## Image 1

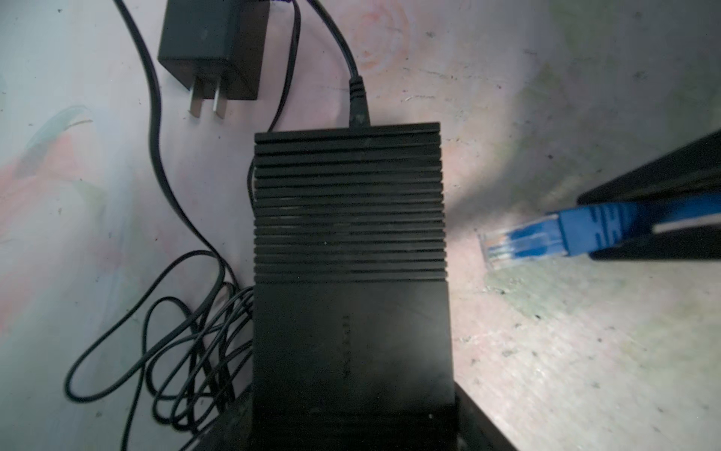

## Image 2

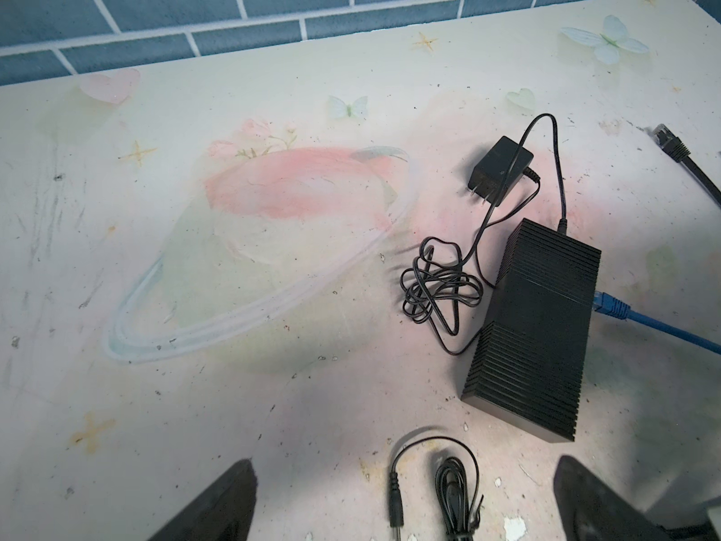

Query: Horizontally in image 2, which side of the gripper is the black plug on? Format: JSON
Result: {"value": "right"}
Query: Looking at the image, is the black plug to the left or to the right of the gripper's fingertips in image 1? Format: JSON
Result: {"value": "left"}
